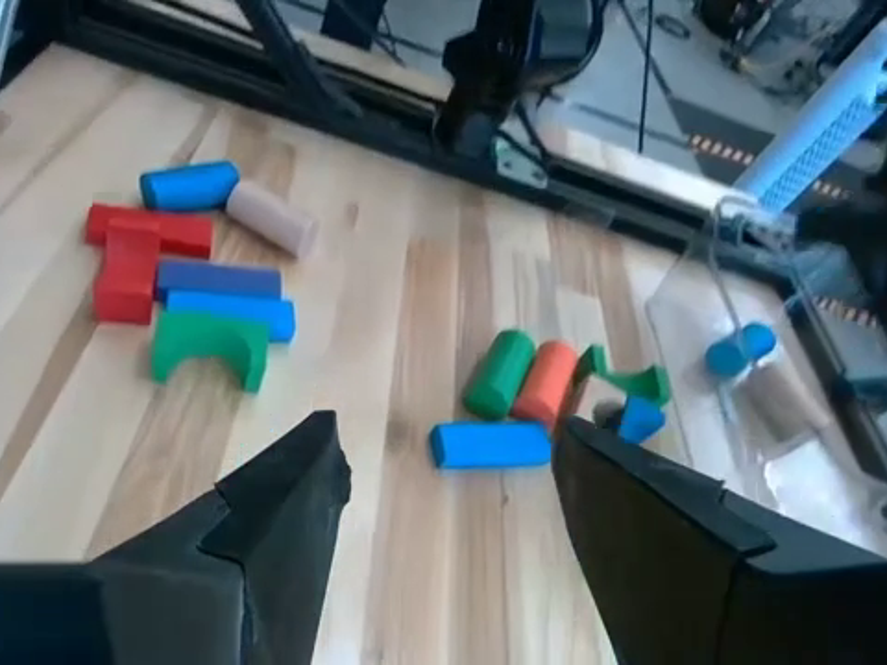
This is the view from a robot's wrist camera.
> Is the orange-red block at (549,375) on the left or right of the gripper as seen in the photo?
right
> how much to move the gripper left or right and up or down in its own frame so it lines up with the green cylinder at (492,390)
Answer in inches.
right: 1.8, down: 4.4
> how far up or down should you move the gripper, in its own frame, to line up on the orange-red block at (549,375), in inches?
down: 4.3
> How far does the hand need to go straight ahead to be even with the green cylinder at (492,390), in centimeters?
24.5
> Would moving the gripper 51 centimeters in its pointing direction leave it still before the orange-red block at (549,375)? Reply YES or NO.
NO.
